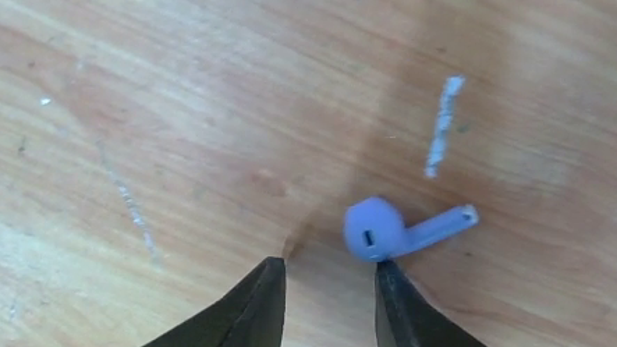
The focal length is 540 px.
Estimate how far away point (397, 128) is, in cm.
13.3
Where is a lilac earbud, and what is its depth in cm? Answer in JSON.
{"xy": [376, 234], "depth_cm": 14.1}
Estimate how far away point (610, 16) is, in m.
0.12
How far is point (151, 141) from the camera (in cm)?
14.4
